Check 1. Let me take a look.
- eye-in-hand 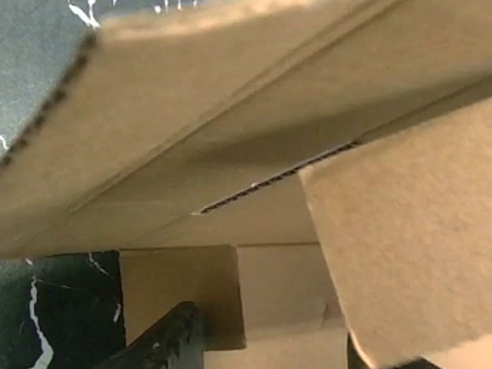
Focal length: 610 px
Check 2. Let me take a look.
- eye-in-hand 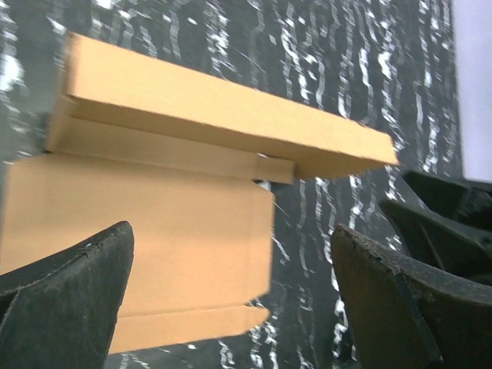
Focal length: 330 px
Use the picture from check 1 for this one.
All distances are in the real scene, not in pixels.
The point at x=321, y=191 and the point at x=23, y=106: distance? 109 mm
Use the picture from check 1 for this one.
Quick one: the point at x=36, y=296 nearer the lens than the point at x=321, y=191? no
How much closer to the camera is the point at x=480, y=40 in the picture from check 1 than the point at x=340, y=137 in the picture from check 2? 176 mm
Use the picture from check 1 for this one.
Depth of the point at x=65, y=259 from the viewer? 160 mm
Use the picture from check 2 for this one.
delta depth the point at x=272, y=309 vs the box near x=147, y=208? 78 mm
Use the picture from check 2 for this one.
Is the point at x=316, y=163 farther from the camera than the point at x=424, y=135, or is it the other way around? the point at x=424, y=135
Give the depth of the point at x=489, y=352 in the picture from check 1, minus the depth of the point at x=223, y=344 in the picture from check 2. -72 mm
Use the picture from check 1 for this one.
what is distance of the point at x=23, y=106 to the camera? 161 mm
